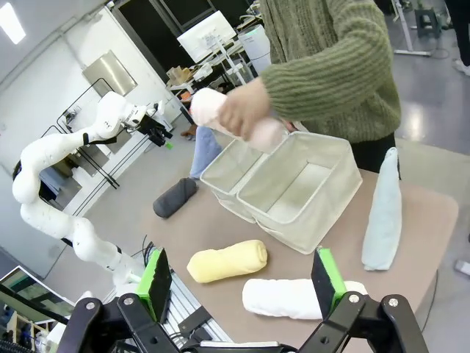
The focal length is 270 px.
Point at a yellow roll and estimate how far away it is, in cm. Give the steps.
Location: (245, 257)
Opposite edges: (224, 248), (230, 276)
Apparent span = √((230 − 224)² + (276 − 248)²) = 29 px
Physical span ≈ 7.8 cm
Depth = focal length × physical span ÷ apparent span = 270 × 7.8 ÷ 29 = 72.6 cm
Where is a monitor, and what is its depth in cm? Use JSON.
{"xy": [216, 25], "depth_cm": 322.4}
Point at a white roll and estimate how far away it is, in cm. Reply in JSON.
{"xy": [291, 298], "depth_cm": 52.3}
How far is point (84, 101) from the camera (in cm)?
364.9
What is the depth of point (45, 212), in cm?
79.1
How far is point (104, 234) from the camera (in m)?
3.195
